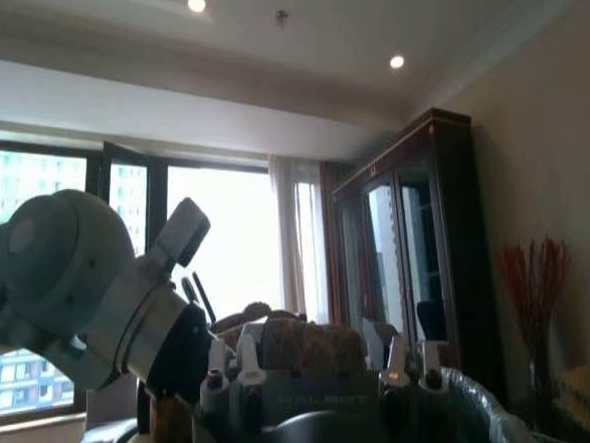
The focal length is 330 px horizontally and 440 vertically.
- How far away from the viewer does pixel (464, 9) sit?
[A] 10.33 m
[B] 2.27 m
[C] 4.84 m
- [B] 2.27 m
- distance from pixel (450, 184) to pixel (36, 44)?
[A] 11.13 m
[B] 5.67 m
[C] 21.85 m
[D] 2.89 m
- [D] 2.89 m
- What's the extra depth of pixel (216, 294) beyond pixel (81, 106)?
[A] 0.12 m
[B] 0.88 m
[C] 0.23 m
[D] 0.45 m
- [B] 0.88 m
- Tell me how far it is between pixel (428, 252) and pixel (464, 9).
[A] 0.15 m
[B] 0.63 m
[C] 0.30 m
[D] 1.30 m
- [D] 1.30 m
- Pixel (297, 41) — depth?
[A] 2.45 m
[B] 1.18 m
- [A] 2.45 m
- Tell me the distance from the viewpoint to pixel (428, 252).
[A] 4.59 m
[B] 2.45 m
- [B] 2.45 m
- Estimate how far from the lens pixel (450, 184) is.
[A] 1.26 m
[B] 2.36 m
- [B] 2.36 m
